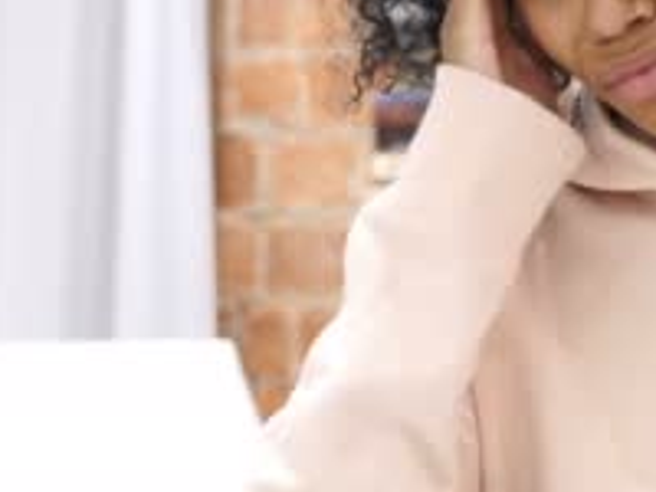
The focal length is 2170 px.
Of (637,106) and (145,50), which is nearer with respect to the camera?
(637,106)

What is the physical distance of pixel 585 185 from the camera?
4.99 ft

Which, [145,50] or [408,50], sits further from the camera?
[145,50]

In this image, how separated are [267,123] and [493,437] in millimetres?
2099

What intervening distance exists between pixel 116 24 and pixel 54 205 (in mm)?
312

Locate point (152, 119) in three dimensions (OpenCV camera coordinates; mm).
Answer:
(-280, -203, 3525)

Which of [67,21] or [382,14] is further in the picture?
[67,21]

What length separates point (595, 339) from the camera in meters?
1.48

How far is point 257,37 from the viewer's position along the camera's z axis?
3.58 m

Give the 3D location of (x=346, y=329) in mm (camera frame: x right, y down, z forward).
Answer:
(12, 55, 1422)

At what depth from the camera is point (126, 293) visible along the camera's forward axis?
352 centimetres

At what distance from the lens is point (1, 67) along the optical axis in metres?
3.63

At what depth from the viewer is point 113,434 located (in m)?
2.75

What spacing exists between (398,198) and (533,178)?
92 millimetres

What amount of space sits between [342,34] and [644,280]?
1910 millimetres

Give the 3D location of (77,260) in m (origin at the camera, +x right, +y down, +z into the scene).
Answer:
(-0.41, 0.02, 3.61)

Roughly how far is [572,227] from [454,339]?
17 cm

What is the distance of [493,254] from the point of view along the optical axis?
1432mm

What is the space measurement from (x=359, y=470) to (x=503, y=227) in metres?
0.19

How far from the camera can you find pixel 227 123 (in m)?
3.61

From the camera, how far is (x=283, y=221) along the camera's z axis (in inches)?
140
